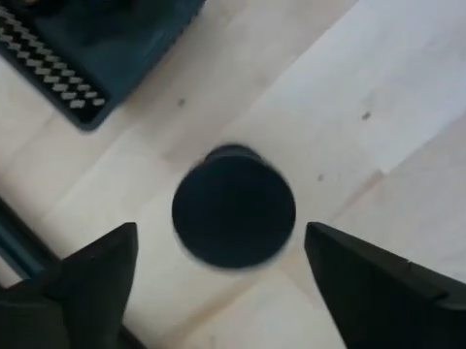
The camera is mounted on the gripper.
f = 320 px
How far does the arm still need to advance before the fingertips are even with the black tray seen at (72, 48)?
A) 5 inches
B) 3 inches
A
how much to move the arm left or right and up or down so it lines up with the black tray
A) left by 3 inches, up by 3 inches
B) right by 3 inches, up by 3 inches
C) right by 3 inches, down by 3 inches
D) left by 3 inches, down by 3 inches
A
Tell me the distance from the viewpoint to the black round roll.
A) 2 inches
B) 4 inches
B
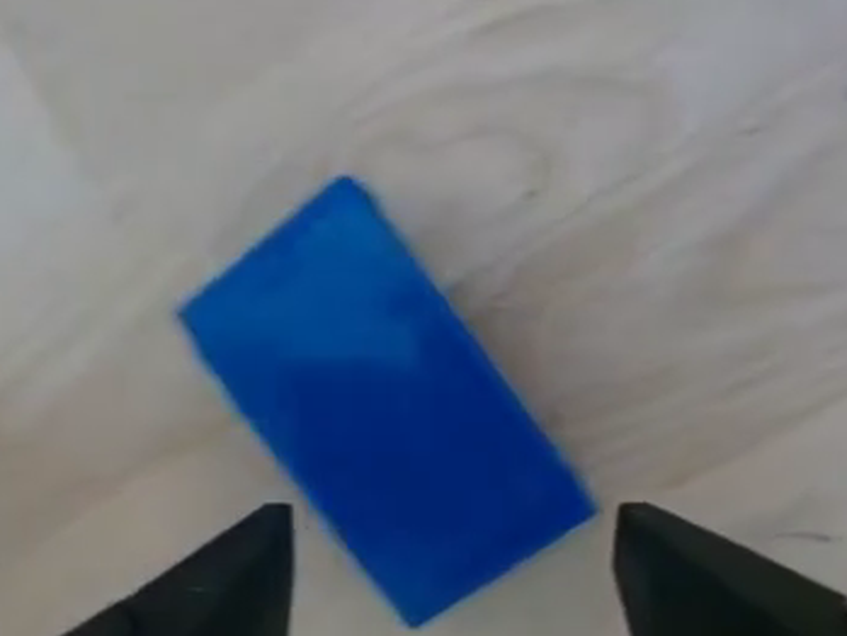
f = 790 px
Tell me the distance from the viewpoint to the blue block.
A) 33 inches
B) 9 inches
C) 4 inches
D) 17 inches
C
